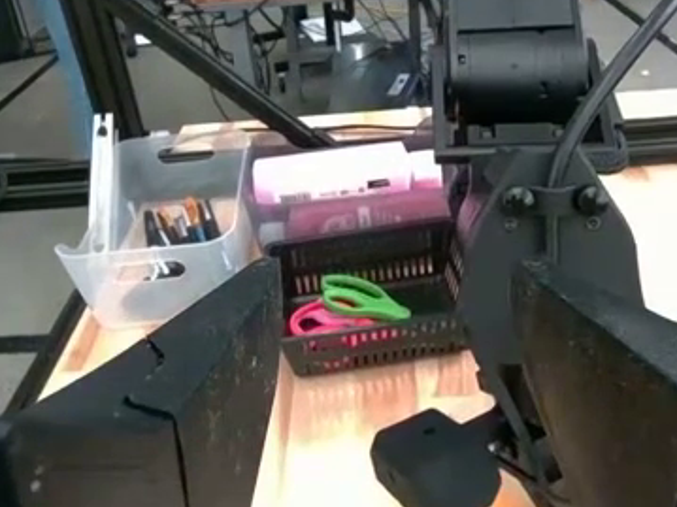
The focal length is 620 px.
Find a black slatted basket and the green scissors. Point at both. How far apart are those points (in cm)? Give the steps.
Black slatted basket: pixel (395, 257), depth ~ 50.8 cm
Green scissors: pixel (351, 296), depth ~ 47.9 cm
Gap in the image plane ~ 4.5 cm
Depth gap = 50.8 - 47.9 = 2.9 cm
Total distance = sqrt(gap in the image plane**2 + depth gap**2) = sqrt(4.5**2 + 2.9**2) = 5.4 cm
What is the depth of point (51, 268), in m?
2.024
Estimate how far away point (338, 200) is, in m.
0.512
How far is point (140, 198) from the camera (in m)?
0.621
